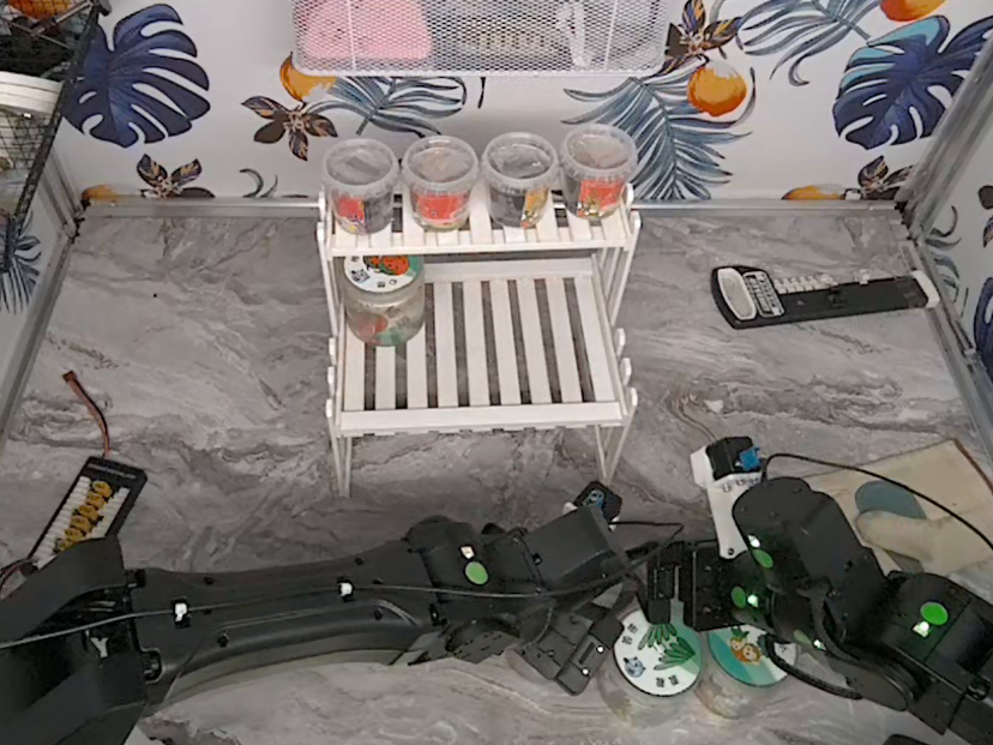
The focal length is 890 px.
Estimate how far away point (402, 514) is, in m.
0.963
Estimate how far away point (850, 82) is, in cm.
112.9
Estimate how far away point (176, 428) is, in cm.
102.0
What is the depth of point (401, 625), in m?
0.521
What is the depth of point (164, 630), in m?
0.449
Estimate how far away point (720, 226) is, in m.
1.229
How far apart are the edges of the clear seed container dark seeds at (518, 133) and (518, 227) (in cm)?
8.6
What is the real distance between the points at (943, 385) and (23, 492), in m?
1.070
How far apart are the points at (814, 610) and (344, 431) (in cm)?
44.5
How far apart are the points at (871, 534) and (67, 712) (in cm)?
79.7
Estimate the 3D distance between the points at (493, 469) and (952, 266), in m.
0.713
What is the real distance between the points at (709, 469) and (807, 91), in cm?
62.2
